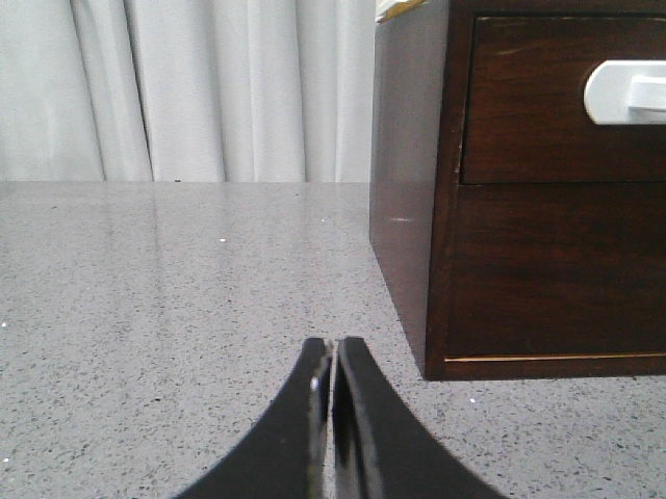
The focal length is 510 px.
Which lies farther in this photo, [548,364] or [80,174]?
[80,174]

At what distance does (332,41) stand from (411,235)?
0.46 m

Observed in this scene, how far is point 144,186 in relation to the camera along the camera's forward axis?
73.2 cm

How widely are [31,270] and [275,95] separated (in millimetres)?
386

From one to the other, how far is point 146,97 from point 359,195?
326 mm

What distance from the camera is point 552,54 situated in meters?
0.24

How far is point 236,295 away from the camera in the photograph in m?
0.40

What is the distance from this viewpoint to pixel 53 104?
0.71 m

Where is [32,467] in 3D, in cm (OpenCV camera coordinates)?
(-13.6, 10.8, 23.3)

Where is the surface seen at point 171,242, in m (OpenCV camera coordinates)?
(-0.163, 0.014, 0.516)

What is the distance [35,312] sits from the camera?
0.38 m

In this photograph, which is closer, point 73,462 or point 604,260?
point 73,462

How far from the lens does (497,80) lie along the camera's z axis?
24.5cm

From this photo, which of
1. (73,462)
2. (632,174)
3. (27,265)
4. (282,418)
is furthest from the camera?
(27,265)

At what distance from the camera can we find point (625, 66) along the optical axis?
242mm

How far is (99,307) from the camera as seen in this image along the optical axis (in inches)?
15.03

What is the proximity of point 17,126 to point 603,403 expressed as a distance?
77.2 centimetres
